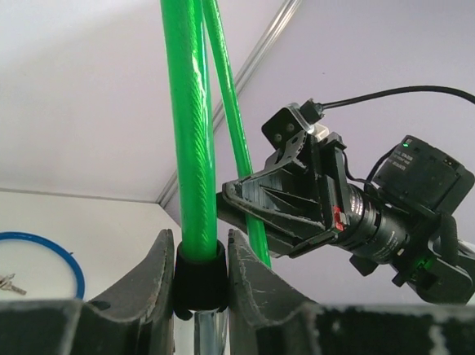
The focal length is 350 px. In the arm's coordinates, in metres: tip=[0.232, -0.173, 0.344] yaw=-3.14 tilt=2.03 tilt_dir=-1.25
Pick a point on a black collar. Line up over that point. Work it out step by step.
Black collar: pixel (199, 281)
Spot straight below the gripper: below the image
Gap right in the image ≈ -0.002 m
Gap up in the image ≈ -0.037 m (as if seen from straight overhead; perspective puts the point's pixel above the landing spot)
Image right, in the arm's axes = (cos(yaw), sin(yaw)) = (cos(-3.14), sin(-3.14)) = (-1.000, -0.002)
Image up, in the arm's axes = (-sin(yaw), cos(yaw)) = (0.002, -1.000)
Move = gap right × image right + gap up × image up = -0.002 × (-1.000, -0.002) + (-0.037) × (0.002, -1.000) = (0.002, 0.037) m
Goal = tip + move = (0.232, -0.173) + (0.002, 0.037) = (0.234, -0.136) m
Length of the move = √(0.002² + 0.037²) = 0.037 m
Lined up already (within 0.02 m)? 0.037 ≥ 0.02, so no
